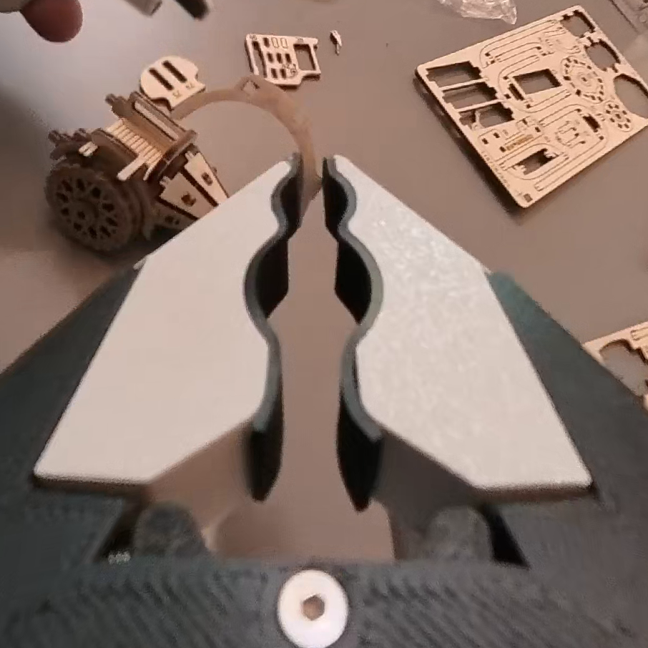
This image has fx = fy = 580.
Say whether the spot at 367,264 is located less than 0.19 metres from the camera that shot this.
yes
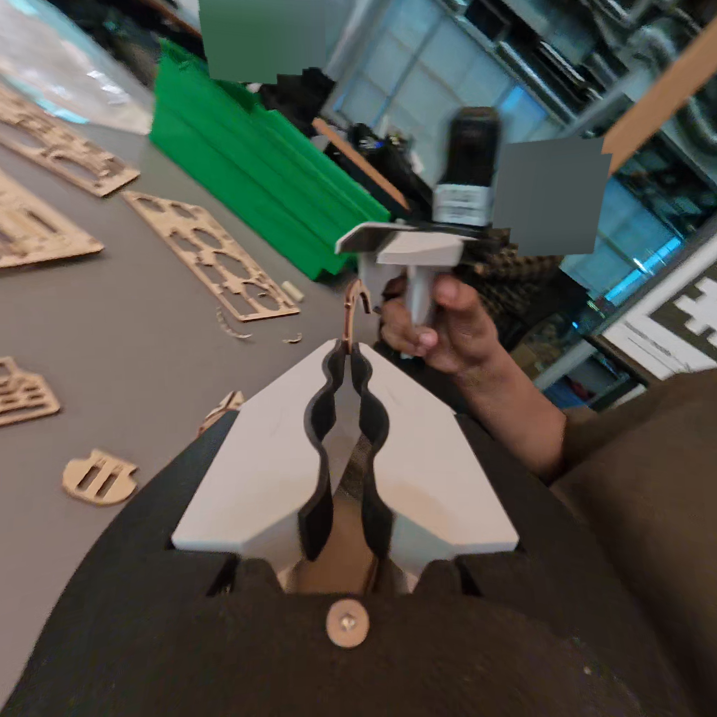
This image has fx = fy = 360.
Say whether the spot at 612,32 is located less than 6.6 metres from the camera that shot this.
yes
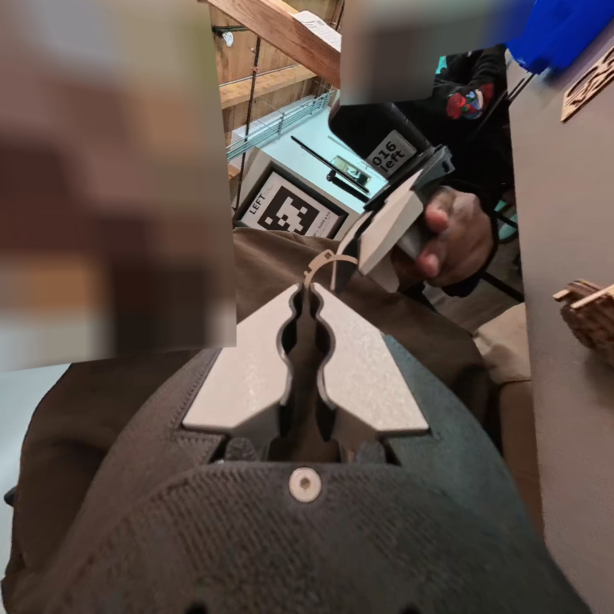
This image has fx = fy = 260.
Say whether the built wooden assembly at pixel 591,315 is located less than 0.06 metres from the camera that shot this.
no
